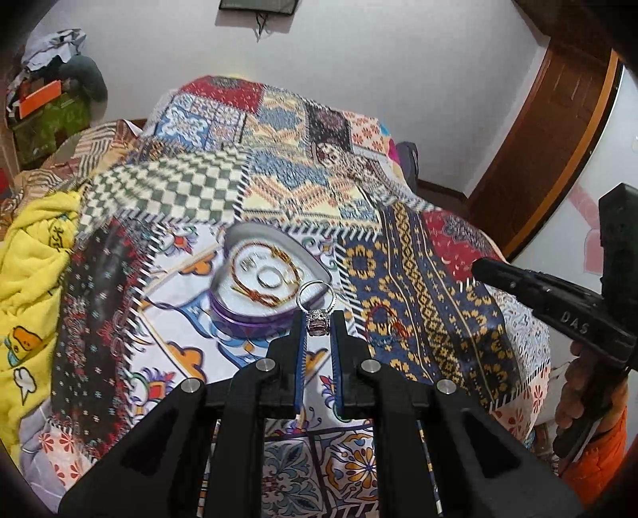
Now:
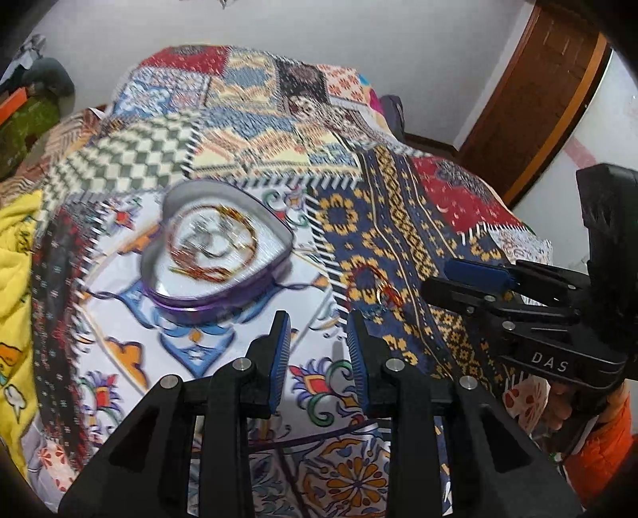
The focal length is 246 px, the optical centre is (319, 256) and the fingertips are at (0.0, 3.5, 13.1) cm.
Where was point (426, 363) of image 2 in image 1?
[423, 382]
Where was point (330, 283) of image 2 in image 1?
[353, 317]
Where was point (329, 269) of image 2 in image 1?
[353, 305]
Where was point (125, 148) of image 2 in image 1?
[180, 178]
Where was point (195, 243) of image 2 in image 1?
[253, 274]
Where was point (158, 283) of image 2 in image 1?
[223, 303]
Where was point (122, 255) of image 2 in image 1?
[182, 274]
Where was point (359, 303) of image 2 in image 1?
[374, 334]
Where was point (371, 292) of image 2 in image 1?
[384, 326]
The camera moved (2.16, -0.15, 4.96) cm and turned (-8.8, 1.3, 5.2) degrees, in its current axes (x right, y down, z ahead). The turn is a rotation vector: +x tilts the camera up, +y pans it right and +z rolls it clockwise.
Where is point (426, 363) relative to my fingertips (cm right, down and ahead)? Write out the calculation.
Same point in image 1: (423, 382)
Lens distortion: too large to triangulate
Depth ≈ 15.7 cm
Right of the camera ≈ 7.9 cm
Down from the camera ≈ 7.9 cm
Offset = (right, down, depth) − fingertips = (7.9, 7.9, 15.7) − (0.0, 3.5, 13.1) = (7.9, 4.4, 2.6) cm
Is that point where the fingertips would close? no
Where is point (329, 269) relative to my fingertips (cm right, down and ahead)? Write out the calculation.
Same point in image 1: (353, 305)
Lens distortion: too large to triangulate
Depth ≈ 18.5 cm
Right of the camera = (x − centre x) × depth ÷ focal length = (329 − 319) × 18.5 ÷ 246 = 0.8 cm
Down from the camera = (y − centre y) × depth ÷ focal length = (269 − 256) × 18.5 ÷ 246 = 1.0 cm
Offset = (right, down, depth) − fingertips = (0.8, 1.0, 18.5) − (0.0, 3.5, 13.1) = (0.8, -2.5, 5.4) cm
Is that point where the fingertips would close? no
